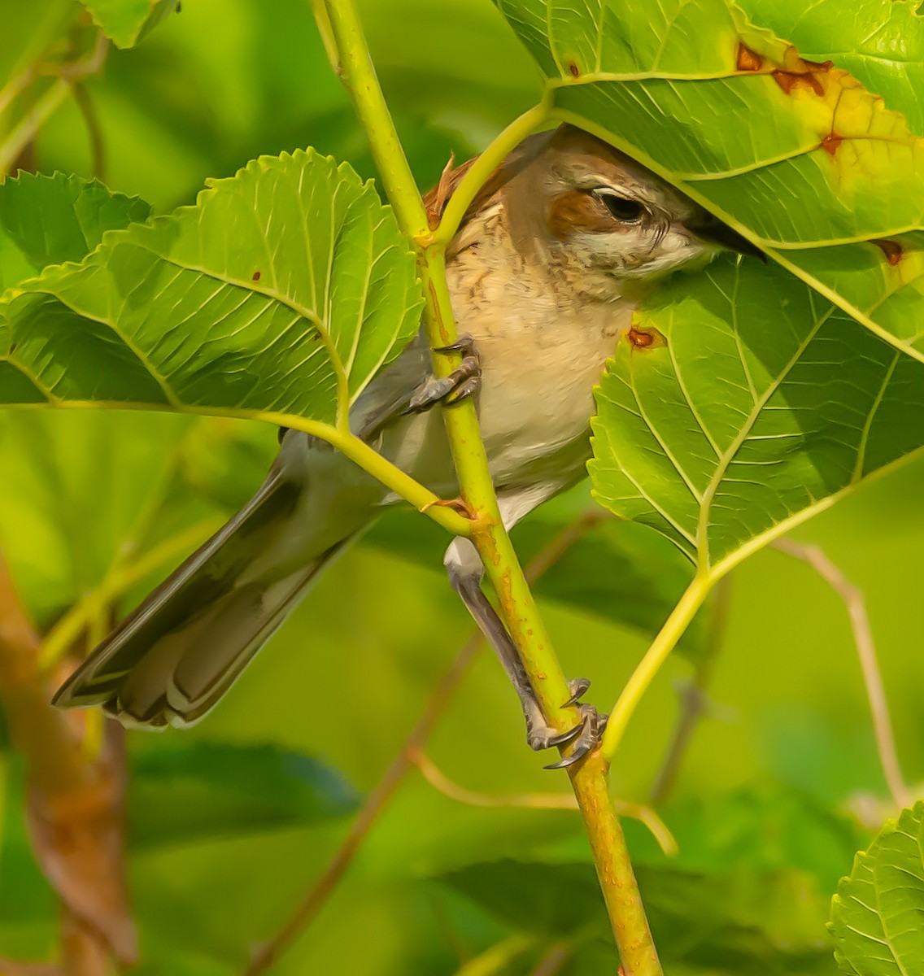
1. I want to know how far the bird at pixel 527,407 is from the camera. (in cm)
The camera is 41.9 centimetres from the bird at pixel 527,407.
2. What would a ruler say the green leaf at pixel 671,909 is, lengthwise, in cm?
It comes to about 7.6 centimetres.
